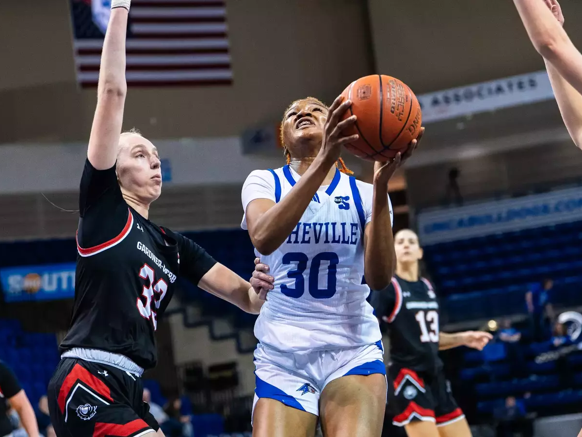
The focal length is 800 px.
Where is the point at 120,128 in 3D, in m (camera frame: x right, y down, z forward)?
(-0.70, -0.37, 3.27)

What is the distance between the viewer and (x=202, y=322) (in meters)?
17.0

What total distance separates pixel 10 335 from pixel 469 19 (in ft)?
41.2

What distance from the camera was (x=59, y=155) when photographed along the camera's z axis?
706 inches

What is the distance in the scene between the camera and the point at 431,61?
762 inches

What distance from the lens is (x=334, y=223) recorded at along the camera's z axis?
3.45 meters

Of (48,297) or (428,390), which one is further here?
(48,297)

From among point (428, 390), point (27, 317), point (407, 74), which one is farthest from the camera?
point (407, 74)

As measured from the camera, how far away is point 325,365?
3.40 meters

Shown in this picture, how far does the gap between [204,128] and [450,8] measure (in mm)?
6566

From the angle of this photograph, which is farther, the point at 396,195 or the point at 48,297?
the point at 396,195

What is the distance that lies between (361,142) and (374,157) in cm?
12

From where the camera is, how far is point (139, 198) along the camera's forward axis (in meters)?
3.70

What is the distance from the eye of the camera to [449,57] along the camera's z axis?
1929 centimetres

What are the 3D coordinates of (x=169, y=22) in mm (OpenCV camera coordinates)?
(-2413, -3887, 15814)

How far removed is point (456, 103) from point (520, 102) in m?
1.35

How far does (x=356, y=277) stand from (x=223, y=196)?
16.3 metres

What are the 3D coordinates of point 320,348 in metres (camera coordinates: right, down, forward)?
(0.13, 0.55, 3.39)

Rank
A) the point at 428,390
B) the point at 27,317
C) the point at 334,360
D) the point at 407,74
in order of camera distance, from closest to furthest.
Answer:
the point at 334,360 < the point at 428,390 < the point at 27,317 < the point at 407,74

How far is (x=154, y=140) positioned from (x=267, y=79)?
3.29 meters

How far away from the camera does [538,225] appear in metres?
19.0

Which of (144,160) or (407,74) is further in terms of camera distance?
(407,74)

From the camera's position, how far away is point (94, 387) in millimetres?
3151
